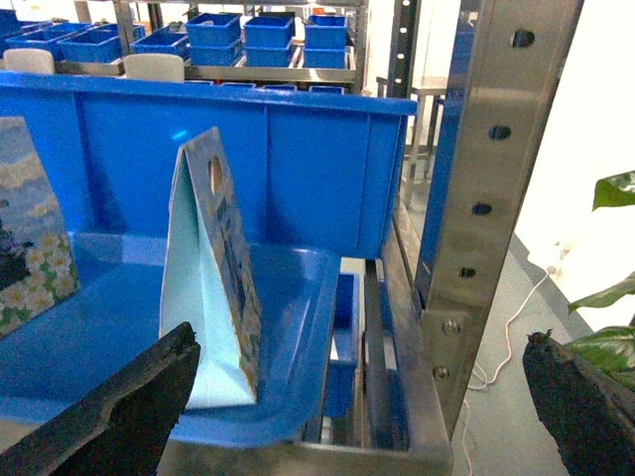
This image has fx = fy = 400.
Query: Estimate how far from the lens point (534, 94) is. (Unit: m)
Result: Its depth is about 0.220 metres.
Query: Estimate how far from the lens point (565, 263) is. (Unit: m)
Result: Its depth is about 1.580 metres.
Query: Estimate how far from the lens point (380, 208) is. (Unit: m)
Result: Its depth is about 0.415 metres.
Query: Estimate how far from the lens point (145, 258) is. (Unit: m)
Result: Its depth is about 0.422 metres.
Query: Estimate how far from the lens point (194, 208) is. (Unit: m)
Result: Its depth is about 0.202 metres.
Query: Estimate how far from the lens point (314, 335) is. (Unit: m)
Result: Its depth is about 0.273 metres.
